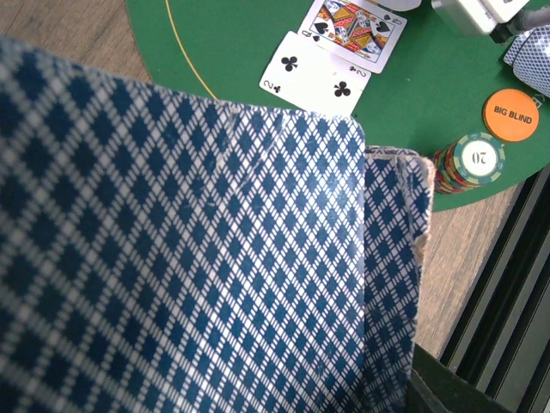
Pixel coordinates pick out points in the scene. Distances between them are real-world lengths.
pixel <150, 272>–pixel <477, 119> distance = 0.34 m
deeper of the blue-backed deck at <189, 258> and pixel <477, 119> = Pixel <477, 119>
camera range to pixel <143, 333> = 0.05 m
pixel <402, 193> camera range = 0.06 m
